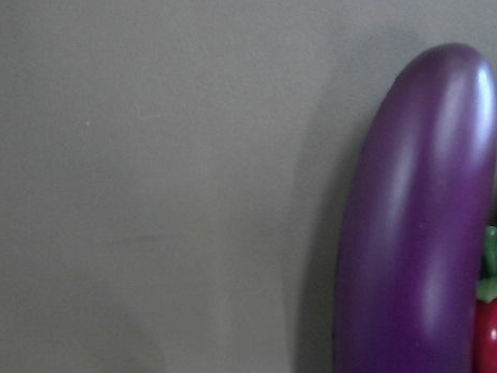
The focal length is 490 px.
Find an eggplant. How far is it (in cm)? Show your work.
Position in the image: (417, 205)
Endpoints: (340, 241), (482, 253)
Span in the image = sqrt((482 - 340)**2 + (253 - 241)**2) = 143 px
Actual span ~ 4.1 cm
Distance = focal length * actual span / span in the image = 490 * 4.1 / 143 = 14.0 cm
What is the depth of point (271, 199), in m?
0.166
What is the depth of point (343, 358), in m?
0.144
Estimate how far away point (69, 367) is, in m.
0.160
